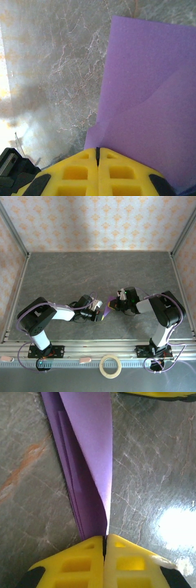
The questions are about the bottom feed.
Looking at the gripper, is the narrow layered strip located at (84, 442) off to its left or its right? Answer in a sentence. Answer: Horizontally, the narrow layered strip located at (84, 442) is offset from the gripper to the left.
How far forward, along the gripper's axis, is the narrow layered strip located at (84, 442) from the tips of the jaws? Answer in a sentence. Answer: Only counting the approach direction, the narrow layered strip located at (84, 442) is forward of the fingertip plane by 1.8cm.
